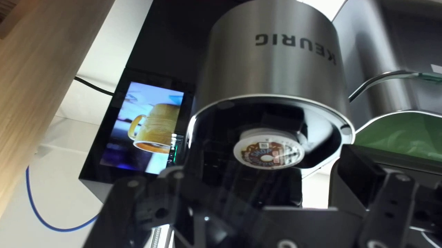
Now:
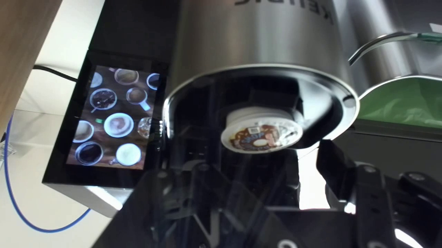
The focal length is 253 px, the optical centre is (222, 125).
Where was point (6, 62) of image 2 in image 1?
[56, 73]
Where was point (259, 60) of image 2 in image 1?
[271, 91]
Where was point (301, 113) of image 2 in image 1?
[305, 136]
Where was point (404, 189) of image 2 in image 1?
on the gripper
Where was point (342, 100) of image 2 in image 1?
[339, 128]
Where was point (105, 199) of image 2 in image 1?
hidden
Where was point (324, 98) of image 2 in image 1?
[326, 125]
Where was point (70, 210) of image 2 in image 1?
[81, 213]
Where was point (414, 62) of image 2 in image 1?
[414, 98]
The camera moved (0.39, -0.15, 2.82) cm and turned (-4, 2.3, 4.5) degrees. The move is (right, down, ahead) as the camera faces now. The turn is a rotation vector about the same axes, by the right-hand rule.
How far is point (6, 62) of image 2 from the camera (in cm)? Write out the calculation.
Match in image 1: (56, 73)
Lens distortion: small
Without the rotation = (56, 73) rotated by (4, -2.3, -4.5) degrees = (34, 67)
Shift in x = 34 - 6 = 28 px
Pixels from centre = 34 - 222 = -188 px
Depth = (focal length · move right - pixels from centre · move ahead) / shift = (253 · 0.39 - (-188) · 2.82) / 28 = (98.67 - (-530.16)) / 28 = 628.83 / 28 = 22.5 cm
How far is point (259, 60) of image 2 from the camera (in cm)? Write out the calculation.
Match in image 1: (271, 91)
Lens distortion: small
Without the rotation = (271, 91) rotated by (4, -2.3, -4.5) degrees = (258, 70)
Shift in y = 70 - 60 = 10 px
Pixels from centre = 70 - 125 = -55 px
Depth = (focal length · move down - pixels from centre · move ahead) / shift = (253 · (-0.15) - (-55) · 2.82) / 10 = (-37.95 - (-155.1)) / 10 = 117.15 / 10 = 11.7 cm
